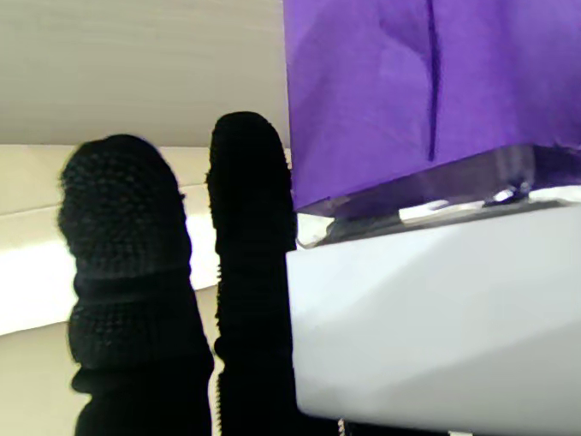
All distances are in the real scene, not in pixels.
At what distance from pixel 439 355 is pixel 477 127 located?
3.4cm

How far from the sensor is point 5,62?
22.3cm

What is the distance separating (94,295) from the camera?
0.277ft

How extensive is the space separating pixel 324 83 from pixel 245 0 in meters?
0.113

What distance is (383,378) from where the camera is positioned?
0.072m

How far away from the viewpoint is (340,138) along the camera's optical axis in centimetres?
8.3

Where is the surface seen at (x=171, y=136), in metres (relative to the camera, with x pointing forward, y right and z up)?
(0.336, -0.080, 0.057)

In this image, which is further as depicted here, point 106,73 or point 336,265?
point 106,73

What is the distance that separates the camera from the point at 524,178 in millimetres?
66

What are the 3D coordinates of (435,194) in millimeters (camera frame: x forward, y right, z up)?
(74, 24, 4)

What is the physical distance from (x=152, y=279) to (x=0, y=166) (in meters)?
0.325

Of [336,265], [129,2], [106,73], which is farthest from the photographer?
[106,73]

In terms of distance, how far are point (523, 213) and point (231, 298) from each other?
6.1 cm

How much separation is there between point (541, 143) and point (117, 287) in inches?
2.80

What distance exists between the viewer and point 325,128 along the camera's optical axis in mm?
86

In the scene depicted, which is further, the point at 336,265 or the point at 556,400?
the point at 336,265

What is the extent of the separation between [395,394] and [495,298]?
0.022 meters

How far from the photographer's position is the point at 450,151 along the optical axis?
69mm

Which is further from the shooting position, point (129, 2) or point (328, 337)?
point (129, 2)

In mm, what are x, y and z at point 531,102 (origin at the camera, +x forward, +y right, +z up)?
(65, 36, 17)

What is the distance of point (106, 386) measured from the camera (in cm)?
8.4

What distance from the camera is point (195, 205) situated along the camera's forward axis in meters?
0.367

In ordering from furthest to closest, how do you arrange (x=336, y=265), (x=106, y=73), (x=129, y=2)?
(x=106, y=73) → (x=129, y=2) → (x=336, y=265)
